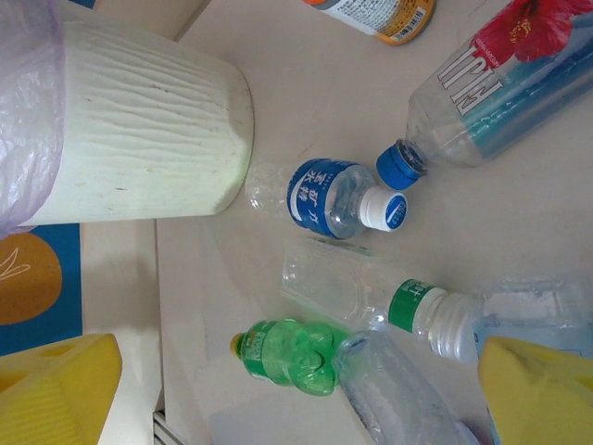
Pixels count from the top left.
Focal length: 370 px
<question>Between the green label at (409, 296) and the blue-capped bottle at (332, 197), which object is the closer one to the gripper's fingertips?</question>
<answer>green label</answer>
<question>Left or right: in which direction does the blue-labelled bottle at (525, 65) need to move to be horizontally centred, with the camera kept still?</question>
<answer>left</answer>
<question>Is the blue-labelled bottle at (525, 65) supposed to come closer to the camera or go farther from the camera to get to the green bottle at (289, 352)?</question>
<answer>farther</answer>
